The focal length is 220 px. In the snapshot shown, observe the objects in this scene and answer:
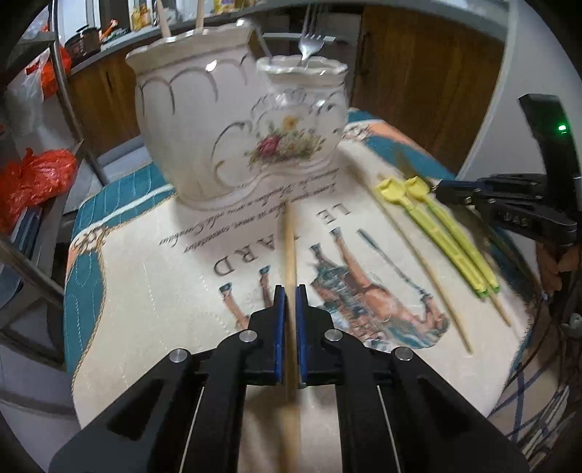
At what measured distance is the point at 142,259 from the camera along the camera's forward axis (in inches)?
5.56

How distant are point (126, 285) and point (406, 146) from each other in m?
0.329

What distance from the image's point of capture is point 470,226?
16.5 cm

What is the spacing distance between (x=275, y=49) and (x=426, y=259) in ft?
3.528

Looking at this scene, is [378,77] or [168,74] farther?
[378,77]

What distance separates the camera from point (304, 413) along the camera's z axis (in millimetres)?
90

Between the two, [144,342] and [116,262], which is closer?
[144,342]

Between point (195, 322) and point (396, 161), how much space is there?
247 mm

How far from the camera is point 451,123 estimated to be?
35.8 cm

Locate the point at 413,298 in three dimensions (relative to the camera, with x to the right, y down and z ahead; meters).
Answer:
(0.083, 0.040, 0.128)

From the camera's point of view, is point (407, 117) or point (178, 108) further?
point (407, 117)

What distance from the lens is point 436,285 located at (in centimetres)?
13.3

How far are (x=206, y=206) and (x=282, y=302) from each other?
0.106 metres

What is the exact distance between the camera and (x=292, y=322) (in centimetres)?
11.9

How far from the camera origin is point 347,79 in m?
0.562

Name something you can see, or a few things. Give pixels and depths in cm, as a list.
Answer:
- chopstick (290, 247): 15.1 cm

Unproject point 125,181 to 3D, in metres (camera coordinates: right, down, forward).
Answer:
(-0.176, -0.062, 0.190)

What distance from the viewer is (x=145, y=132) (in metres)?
0.109
